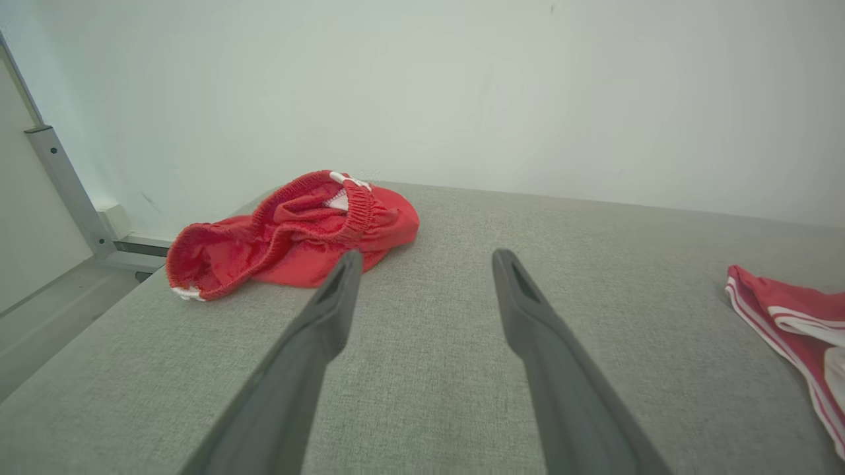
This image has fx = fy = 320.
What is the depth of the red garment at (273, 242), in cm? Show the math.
True size: about 22.0 cm
Opposite edges: (167, 276), (406, 200)
Size in pixels = sqrt((406 - 167)^2 + (276 - 200)^2) = 251 px
Distance = focal length * true size / size in pixels = 320 * 22.0 / 251 = 28.0 cm
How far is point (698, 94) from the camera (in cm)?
50.5
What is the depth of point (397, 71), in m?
0.554
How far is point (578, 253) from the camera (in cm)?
31.2
